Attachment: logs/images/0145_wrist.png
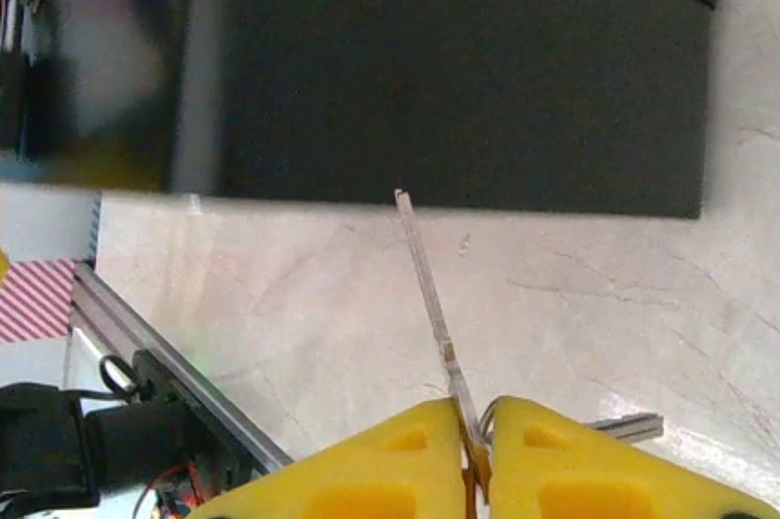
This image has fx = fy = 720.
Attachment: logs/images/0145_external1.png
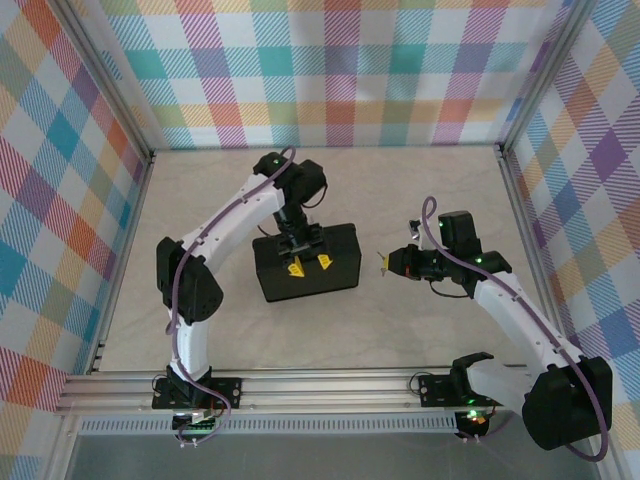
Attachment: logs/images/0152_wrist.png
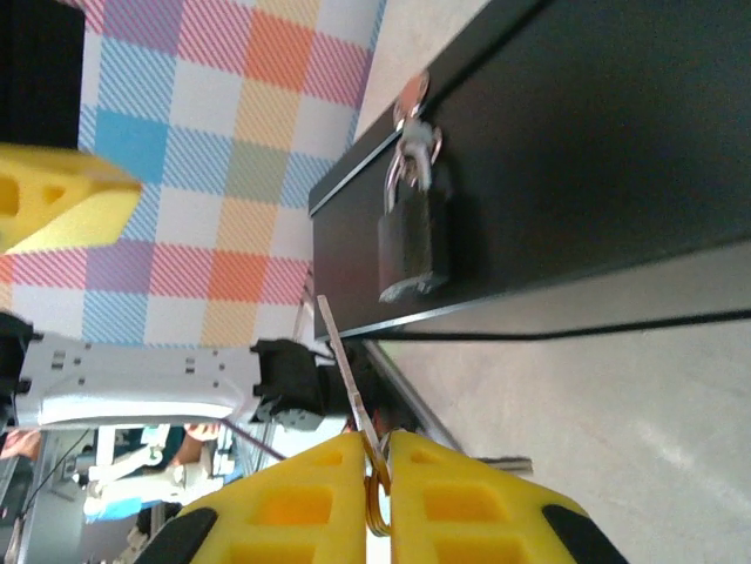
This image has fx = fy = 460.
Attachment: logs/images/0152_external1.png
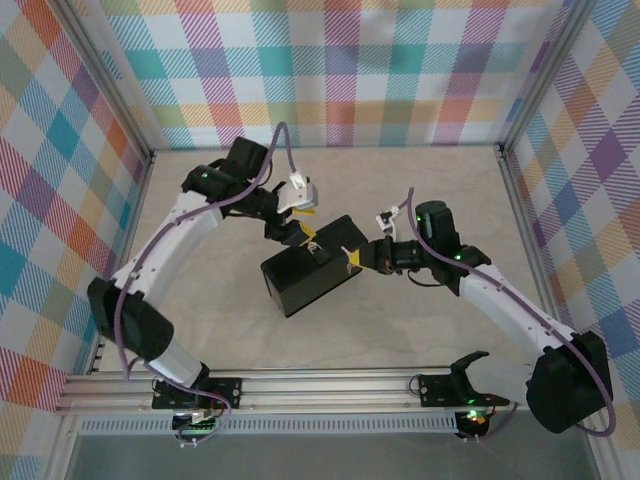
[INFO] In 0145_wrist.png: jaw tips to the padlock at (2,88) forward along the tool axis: 3.8 inches.
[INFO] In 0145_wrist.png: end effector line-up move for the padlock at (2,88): 4.6 inches left, 0.5 inches up.
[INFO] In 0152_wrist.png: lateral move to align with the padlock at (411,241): 0.4 inches right.
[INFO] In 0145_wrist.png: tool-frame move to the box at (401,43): 0.6 inches left, 1.3 inches up, 2.6 inches forward.
